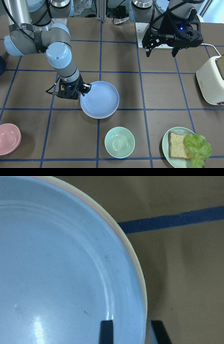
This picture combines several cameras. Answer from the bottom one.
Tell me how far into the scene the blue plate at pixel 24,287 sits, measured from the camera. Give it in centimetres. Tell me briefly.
It's about 21.6cm away.
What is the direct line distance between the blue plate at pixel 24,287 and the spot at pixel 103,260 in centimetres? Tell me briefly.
Best guess: 7.2cm.
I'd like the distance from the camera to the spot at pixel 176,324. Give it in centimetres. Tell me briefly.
Roughly 22.4cm.
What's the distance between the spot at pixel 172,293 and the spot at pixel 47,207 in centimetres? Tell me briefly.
It comes to 11.8cm.
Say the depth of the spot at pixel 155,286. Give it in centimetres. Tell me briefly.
About 21.7cm.
